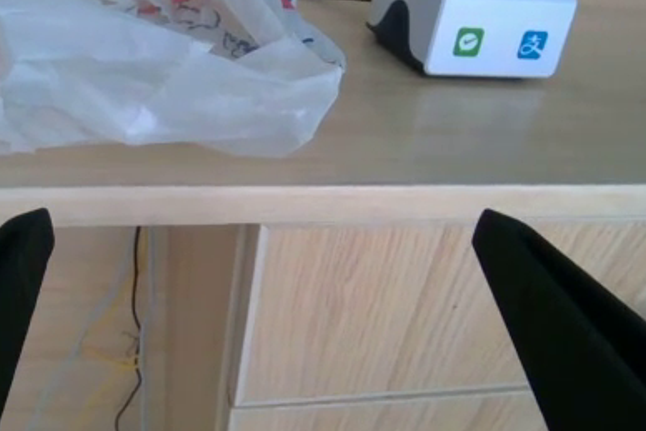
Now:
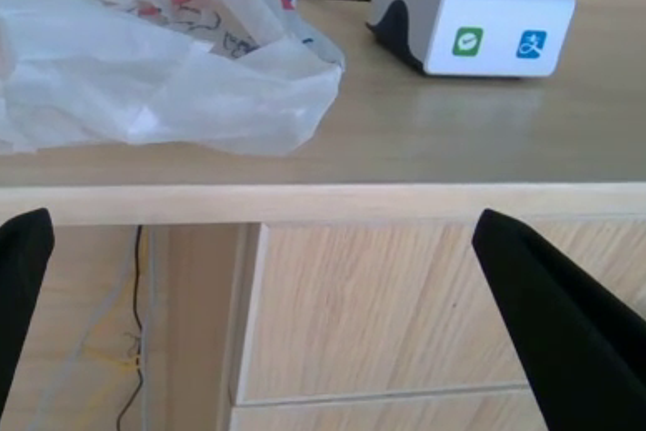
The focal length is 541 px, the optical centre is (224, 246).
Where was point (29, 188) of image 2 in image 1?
[27, 189]
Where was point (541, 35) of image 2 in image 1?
[543, 36]
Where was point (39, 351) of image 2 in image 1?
[37, 351]
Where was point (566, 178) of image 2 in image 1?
[568, 180]
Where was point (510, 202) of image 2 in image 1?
[511, 203]
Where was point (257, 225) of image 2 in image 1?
[256, 226]
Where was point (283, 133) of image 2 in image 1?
[283, 134]
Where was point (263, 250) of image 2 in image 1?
[263, 251]
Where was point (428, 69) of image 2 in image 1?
[429, 69]
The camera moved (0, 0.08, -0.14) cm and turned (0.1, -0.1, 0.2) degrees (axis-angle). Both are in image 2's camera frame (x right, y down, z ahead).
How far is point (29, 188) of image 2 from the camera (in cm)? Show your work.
In image 1: (27, 189)
Lens distortion: small
With the camera's turn undone = (27, 189) rotated by (-0.1, 0.1, -0.2) degrees = (28, 191)
Disparity in y = 191 − 188 = 3 px, too small to triangulate
Depth ≈ 22.4 cm
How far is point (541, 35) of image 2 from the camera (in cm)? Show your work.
In image 1: (543, 36)
Lens distortion: small
With the camera's turn undone = (543, 36) rotated by (-0.1, 0.1, -0.2) degrees = (543, 36)
Disparity in x = 543 − 541 = 2 px, too small to triangulate
Depth ≈ 34.7 cm
